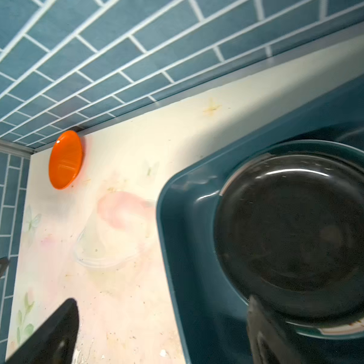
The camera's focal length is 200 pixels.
> sideways move needed to align with the black plate at pixel [310, 233] (inches)? Number only. Use signs: + is left.
-6.0
> From the tips of the fingers, how far forward along the approach axis is the black plate at pixel [310, 233] (inches)? Number only.
4.0
